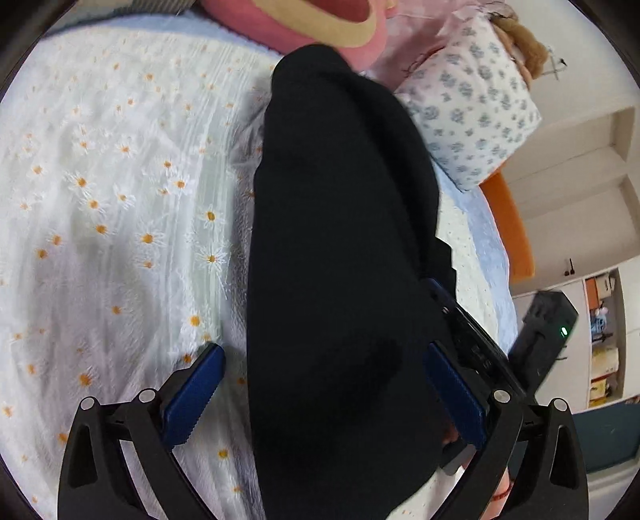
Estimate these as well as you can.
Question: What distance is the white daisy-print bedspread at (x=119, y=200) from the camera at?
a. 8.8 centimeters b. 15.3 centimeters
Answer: a. 8.8 centimeters

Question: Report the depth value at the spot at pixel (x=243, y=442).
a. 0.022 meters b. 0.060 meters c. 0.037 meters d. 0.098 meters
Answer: d. 0.098 meters

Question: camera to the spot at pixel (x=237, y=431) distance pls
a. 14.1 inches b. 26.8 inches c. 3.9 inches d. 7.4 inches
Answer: c. 3.9 inches

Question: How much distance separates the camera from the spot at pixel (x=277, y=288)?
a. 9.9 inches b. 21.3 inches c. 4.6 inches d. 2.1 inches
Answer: c. 4.6 inches

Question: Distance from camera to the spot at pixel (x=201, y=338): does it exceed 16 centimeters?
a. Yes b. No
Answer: b. No

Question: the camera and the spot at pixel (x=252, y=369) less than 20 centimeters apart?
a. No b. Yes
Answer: b. Yes

